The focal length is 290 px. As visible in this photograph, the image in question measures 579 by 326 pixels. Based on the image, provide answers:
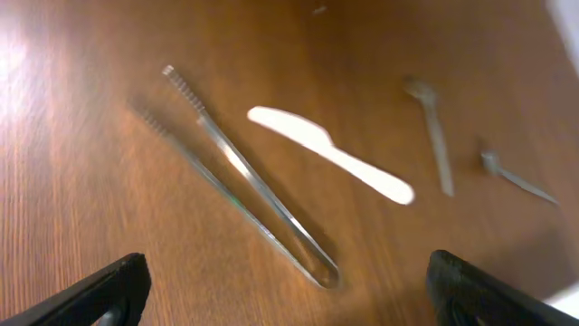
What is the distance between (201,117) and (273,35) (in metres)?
0.114

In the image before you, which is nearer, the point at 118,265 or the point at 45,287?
the point at 118,265

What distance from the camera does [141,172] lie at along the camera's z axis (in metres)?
0.231

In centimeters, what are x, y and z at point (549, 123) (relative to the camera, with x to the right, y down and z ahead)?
(33.8, -5.3, 38.0)

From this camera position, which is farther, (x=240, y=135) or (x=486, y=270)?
(x=486, y=270)

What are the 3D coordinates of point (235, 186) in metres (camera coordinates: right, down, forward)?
(-0.047, 0.020, 0.249)

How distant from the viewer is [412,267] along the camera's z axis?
278 millimetres

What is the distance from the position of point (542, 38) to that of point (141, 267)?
563 millimetres

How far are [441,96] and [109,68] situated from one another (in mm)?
339

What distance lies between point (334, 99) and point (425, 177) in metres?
0.125

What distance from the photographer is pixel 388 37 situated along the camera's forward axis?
1.100 ft

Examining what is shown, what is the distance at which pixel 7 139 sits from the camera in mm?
211

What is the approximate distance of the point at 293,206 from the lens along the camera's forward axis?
0.259 m

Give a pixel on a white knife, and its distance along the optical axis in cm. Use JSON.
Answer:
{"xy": [330, 154], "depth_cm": 28.0}

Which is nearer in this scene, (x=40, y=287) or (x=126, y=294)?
(x=126, y=294)

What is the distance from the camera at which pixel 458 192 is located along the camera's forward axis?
0.313 metres

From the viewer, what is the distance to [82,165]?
0.723 feet

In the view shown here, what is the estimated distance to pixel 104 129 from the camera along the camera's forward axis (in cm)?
23.0
